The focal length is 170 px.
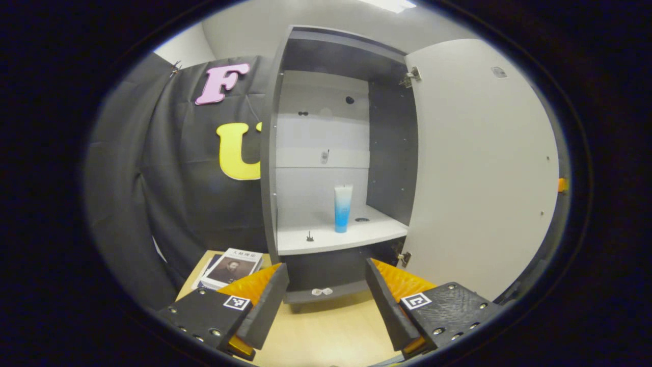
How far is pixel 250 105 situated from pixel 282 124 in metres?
0.385

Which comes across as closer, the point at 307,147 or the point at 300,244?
the point at 300,244

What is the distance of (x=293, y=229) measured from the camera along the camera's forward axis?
0.427 meters

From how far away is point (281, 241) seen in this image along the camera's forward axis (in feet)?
1.162

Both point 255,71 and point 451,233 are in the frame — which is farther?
point 255,71

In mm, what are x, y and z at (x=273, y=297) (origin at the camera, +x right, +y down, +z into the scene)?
(-39, 96, 92)

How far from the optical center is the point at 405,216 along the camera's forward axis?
44.7 centimetres

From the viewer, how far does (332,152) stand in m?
0.620

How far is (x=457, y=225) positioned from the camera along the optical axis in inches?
10.13

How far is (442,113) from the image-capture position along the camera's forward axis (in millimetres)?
274

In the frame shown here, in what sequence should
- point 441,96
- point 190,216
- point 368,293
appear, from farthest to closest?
point 190,216 > point 368,293 > point 441,96

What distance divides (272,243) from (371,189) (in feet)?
1.593

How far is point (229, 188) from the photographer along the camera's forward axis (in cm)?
71.8

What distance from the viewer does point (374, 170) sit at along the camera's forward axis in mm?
630

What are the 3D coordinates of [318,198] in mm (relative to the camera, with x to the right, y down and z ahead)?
(-24, 52, 638)

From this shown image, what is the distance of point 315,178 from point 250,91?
0.706m

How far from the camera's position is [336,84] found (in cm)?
57.5

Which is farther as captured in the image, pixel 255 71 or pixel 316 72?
pixel 255 71

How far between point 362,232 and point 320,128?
1.471 feet

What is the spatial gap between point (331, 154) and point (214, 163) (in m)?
0.589

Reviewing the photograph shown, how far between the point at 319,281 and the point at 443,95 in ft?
2.294

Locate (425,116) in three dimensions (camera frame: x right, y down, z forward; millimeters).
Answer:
(264, -208, 329)

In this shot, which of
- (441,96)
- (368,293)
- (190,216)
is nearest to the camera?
(441,96)
